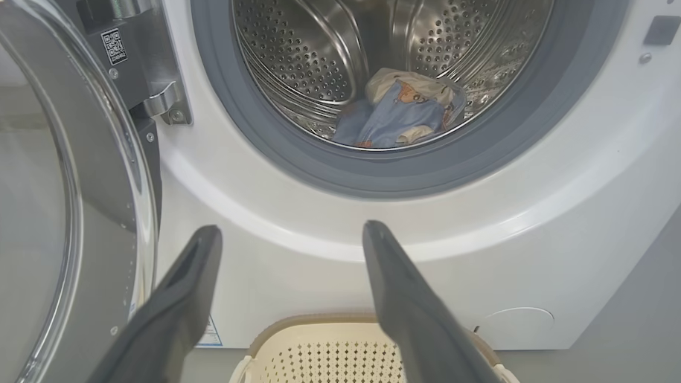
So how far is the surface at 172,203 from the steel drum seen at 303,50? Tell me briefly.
~39 centimetres
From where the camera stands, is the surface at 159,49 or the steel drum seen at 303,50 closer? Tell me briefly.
Going with the surface at 159,49.
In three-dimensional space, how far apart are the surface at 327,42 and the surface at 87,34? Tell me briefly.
Estimated: 46 centimetres.
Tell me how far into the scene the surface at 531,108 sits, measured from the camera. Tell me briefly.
I'd say 34 centimetres.
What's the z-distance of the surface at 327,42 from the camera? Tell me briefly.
Around 61 centimetres.
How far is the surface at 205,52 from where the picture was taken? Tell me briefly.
Close to 28 centimetres.
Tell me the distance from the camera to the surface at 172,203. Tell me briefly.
36 centimetres or so.
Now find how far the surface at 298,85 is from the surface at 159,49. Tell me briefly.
They're about 40 centimetres apart.
